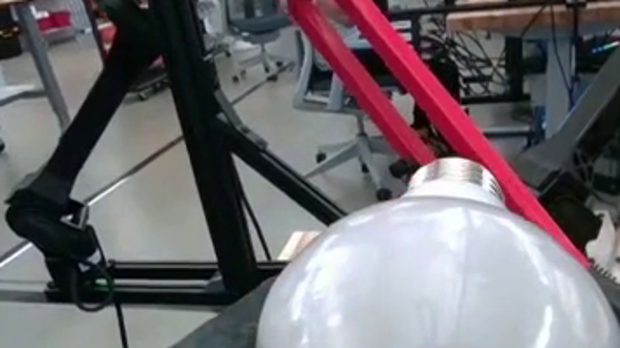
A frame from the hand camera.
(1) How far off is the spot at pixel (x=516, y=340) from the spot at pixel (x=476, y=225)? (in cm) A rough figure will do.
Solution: Roughly 2 cm.
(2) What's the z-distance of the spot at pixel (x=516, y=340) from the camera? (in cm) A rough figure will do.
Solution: I'd estimate 7 cm.
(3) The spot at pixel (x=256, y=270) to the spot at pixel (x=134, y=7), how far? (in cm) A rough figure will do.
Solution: Roughly 31 cm in a straight line.
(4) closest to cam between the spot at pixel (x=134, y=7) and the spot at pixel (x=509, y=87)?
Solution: Looks like the spot at pixel (x=134, y=7).
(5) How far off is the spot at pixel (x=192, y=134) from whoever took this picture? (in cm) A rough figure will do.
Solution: About 60 cm from the camera.
